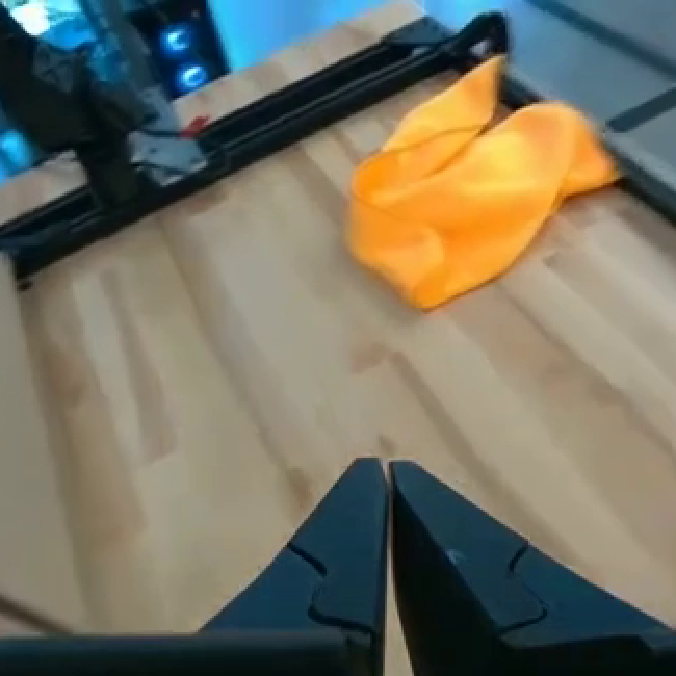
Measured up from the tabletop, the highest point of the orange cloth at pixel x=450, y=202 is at 1.7 inches.
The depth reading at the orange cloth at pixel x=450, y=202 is 21.6 inches.
